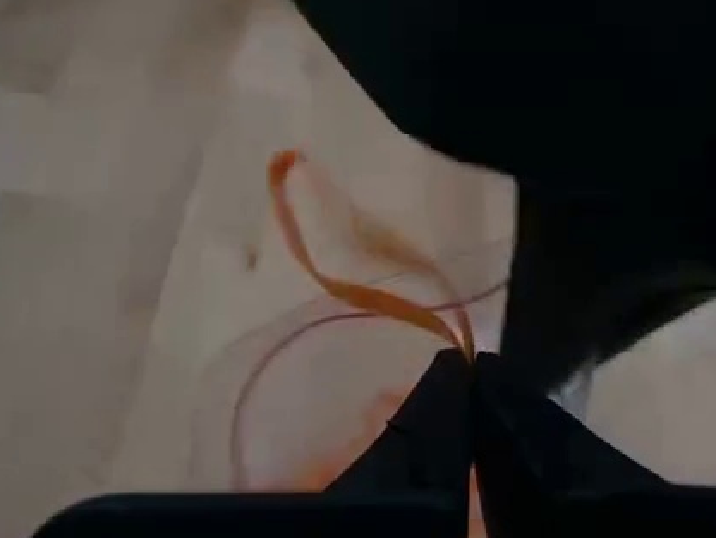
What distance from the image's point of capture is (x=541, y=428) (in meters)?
0.069

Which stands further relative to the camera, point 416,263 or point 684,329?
point 684,329

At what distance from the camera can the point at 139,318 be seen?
0.884 ft

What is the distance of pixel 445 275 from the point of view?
0.322 meters

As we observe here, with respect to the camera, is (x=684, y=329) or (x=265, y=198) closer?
(x=265, y=198)

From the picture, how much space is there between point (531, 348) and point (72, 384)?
0.201 meters

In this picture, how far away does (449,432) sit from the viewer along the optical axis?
70mm

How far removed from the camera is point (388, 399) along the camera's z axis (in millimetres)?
278

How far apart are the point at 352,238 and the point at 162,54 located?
6.48 inches

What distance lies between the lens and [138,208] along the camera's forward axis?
29.8 cm

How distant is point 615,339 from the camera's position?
0.424 ft

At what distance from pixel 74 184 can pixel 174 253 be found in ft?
0.203

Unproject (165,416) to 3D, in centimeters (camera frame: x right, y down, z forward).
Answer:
(-8.4, 6.5, 25.1)

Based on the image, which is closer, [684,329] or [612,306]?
[612,306]

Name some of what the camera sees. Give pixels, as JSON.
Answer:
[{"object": "thin orange band", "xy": [454, 334]}]

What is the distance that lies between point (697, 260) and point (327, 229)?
0.761 ft

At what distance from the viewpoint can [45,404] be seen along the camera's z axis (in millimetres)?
243

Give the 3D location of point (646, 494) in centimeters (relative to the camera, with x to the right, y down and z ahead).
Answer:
(1.9, 1.5, 3.5)
